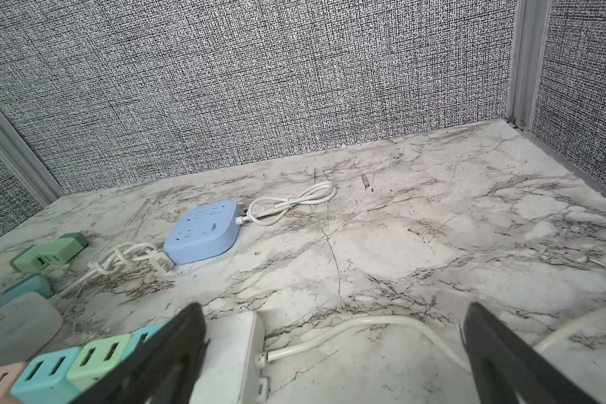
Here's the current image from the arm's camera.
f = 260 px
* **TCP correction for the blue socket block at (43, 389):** left 9in, then down 6in
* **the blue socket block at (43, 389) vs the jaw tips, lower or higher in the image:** lower
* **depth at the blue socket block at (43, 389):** 8in
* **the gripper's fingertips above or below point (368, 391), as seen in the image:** above
